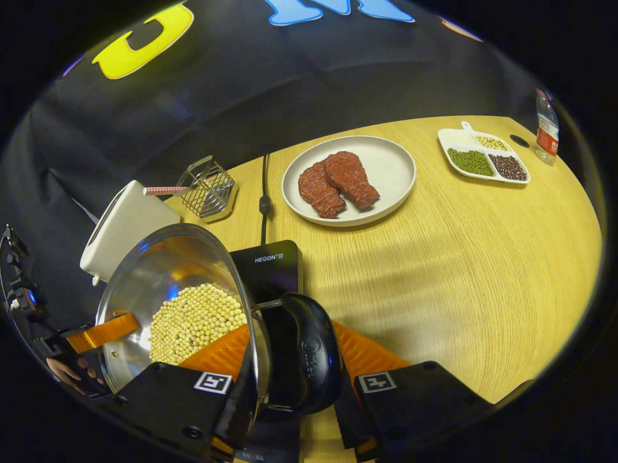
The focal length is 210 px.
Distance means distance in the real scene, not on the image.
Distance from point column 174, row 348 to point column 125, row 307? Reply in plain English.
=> The vector from point column 125, row 307 to point column 174, row 348 has a length of 10.8 cm.
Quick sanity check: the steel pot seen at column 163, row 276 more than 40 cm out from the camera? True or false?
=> false
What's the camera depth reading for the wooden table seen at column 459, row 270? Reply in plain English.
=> From the lens, the wooden table seen at column 459, row 270 is about 17.6 cm away.
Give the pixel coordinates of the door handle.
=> I can't tell, because I don't see any door handle.
